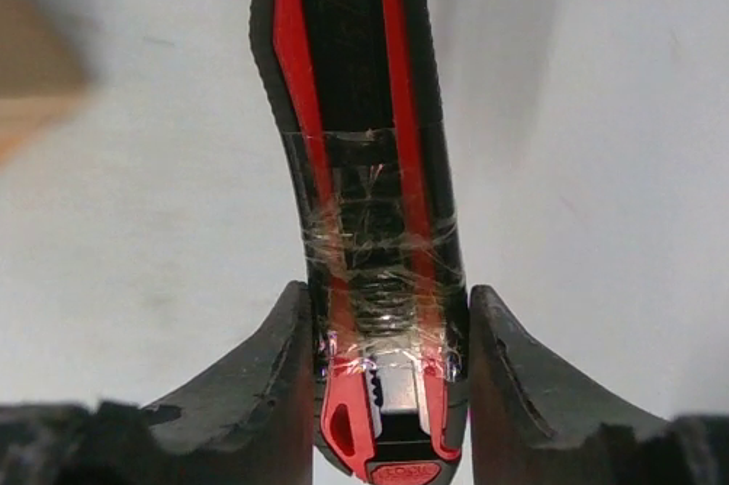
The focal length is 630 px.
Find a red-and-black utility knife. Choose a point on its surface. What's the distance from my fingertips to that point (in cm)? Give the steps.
Where the fingertips would meet: pixel (397, 298), depth ≈ 14.9 cm
Red-and-black utility knife: pixel (341, 41), depth ≈ 10.9 cm
Forward = object depth − fingertip depth = 10.9 − 14.9 = -4.0 cm
Right of the fingertips ≈ -0.9 cm
Down from the fingertips ≈ -5.0 cm
Distance = √(forward² + right² + down²) = √((-4.0)² + (-0.9)² + (-5.0)²) = 6.5 cm
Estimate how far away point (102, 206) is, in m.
0.25
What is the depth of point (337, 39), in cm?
10.9
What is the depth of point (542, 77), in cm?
21.9
